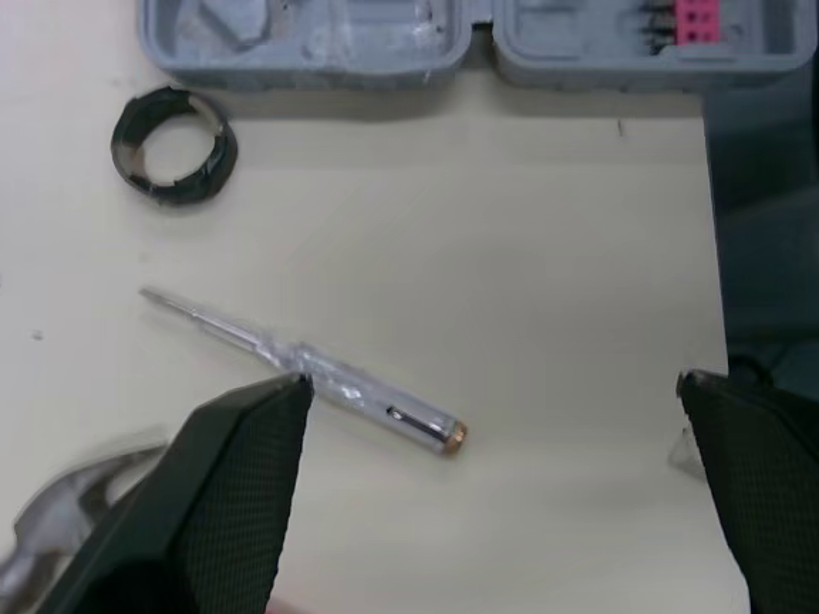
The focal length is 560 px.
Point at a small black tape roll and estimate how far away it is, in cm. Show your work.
Position in the image: (172, 142)
Edges: (120, 119), (229, 174)
Span in the image = sqrt((229 - 120)^2 + (174 - 119)^2) = 122 px
True span: about 4.4 cm
Depth = focal length * true span / span in the image = 560 * 4.4 / 122 = 20.2 cm
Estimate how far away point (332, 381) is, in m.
0.20
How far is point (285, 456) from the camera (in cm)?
9.0
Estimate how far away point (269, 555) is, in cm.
8.3
